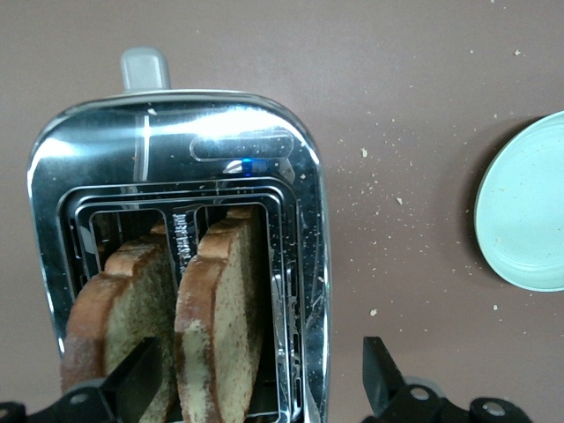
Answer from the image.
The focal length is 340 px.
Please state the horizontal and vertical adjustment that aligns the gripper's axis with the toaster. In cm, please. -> 5.5 centimetres left; 9.1 centimetres up.
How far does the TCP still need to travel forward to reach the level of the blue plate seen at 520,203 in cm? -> Approx. 21.9 centimetres.
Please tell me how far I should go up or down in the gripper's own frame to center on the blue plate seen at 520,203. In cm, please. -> 5.7 centimetres up.
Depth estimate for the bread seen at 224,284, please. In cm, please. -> Approx. 16.2 centimetres.
